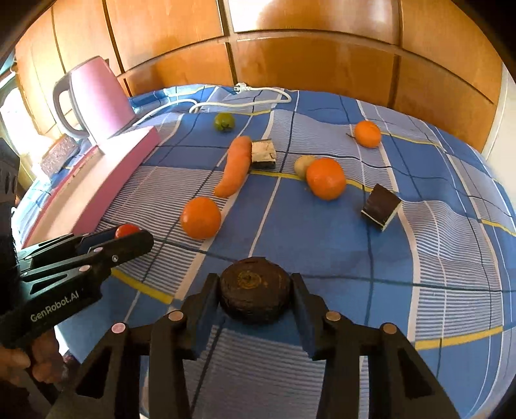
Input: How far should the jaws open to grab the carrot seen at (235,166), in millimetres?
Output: 25
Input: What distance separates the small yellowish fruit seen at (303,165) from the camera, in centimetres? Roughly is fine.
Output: 19
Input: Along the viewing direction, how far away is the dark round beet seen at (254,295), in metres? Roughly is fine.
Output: 0.10
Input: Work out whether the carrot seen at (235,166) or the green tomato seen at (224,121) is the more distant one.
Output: green tomato
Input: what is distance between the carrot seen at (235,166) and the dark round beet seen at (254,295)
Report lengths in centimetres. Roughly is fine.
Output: 14
